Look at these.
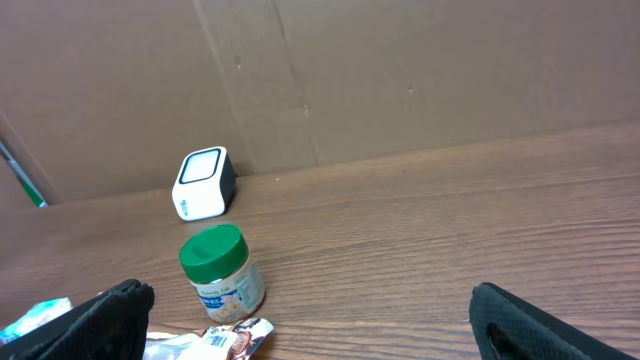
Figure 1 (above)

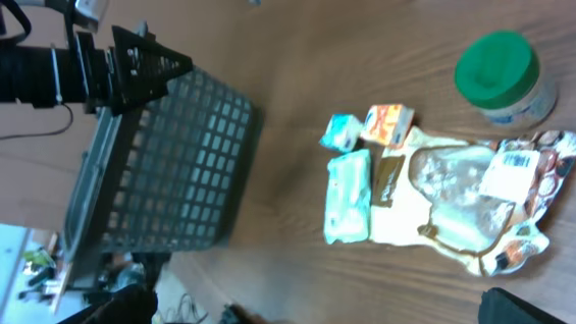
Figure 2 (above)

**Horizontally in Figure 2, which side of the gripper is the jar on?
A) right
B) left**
A)

